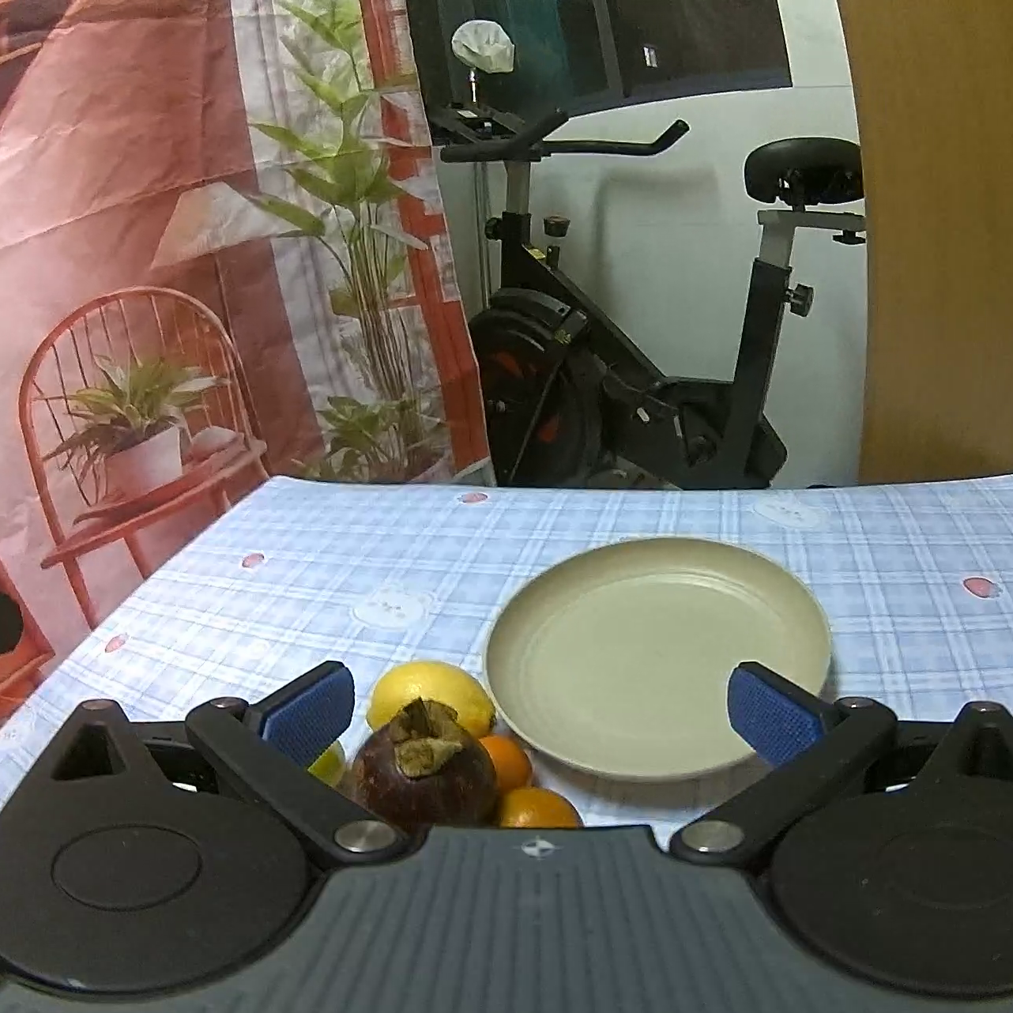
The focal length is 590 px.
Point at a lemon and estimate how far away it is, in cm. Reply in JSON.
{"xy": [421, 679], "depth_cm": 27.8}
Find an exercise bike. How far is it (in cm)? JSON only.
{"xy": [579, 401], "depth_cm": 119.3}
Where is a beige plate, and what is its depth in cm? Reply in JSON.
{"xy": [610, 661], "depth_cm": 33.1}
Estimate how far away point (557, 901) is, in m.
0.048
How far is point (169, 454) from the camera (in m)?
0.812
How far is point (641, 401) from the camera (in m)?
0.878
